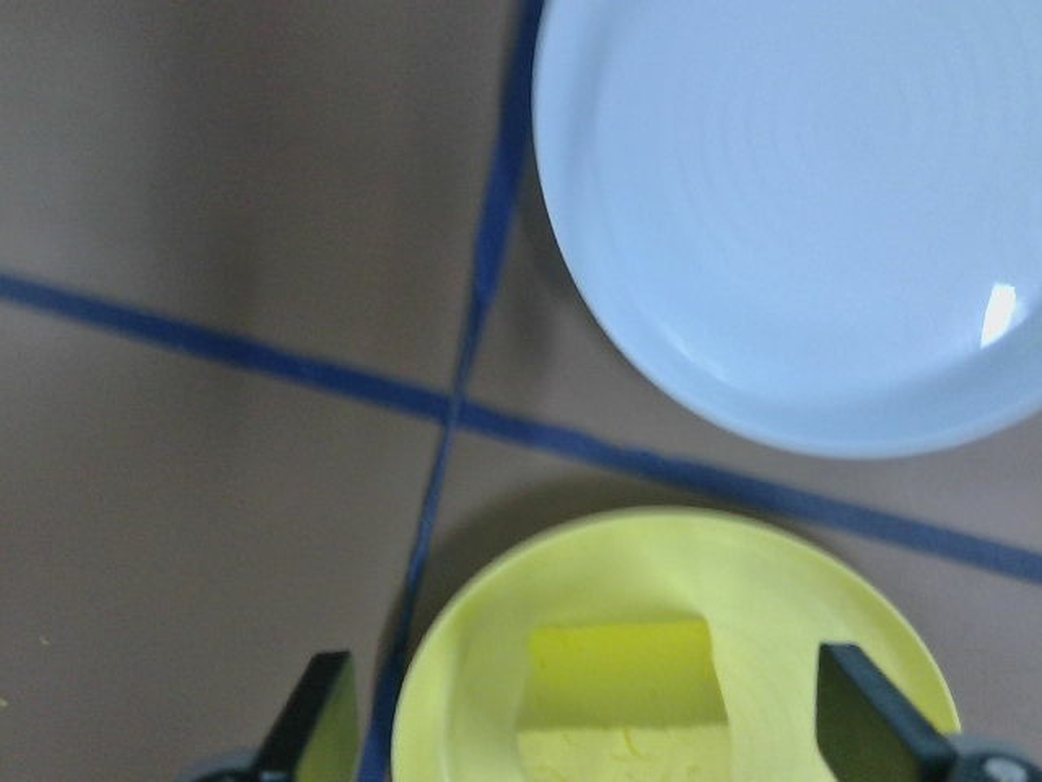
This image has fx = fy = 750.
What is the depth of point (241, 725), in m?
0.30
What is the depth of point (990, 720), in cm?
27.0
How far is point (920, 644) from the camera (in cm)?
25.4
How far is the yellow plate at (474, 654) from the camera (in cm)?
25.8
